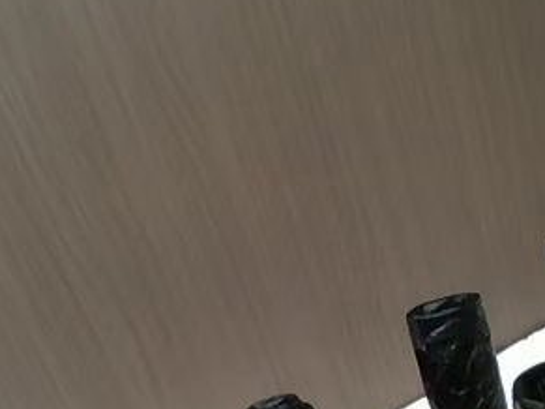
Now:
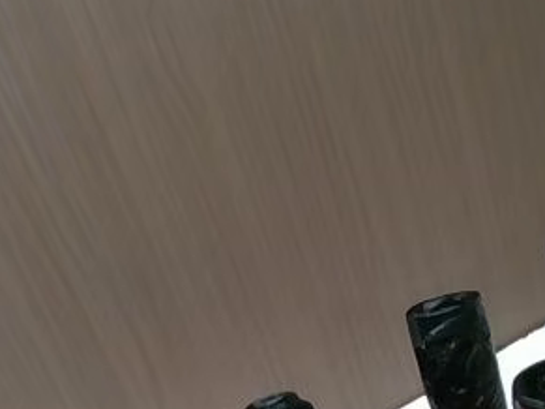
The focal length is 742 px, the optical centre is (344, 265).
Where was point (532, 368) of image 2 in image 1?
[533, 370]
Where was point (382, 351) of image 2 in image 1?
[383, 352]
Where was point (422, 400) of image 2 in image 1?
[422, 402]
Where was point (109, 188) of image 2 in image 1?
[110, 189]
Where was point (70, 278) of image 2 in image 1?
[71, 279]
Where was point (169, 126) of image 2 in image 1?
[170, 128]
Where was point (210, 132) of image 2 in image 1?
[211, 133]
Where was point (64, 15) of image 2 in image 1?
[65, 17]
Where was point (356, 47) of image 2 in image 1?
[357, 49]
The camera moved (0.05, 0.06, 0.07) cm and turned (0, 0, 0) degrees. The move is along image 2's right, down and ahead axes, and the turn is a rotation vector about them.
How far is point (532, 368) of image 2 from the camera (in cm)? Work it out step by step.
In image 1: (533, 370)
Lens distortion: small
Corrected for the turn = (533, 370) rotated by (0, 0, 0) degrees = (533, 370)
Parallax in y = 370 − 368 = 2 px, too small to triangulate
Depth ≈ 34.8 cm
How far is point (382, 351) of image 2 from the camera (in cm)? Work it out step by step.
In image 1: (383, 352)
Lens distortion: small
Corrected for the turn = (383, 352) rotated by (0, 0, 0) degrees = (383, 352)
Parallax in x = 383 − 382 = 1 px, too small to triangulate
Depth ≈ 64.9 cm
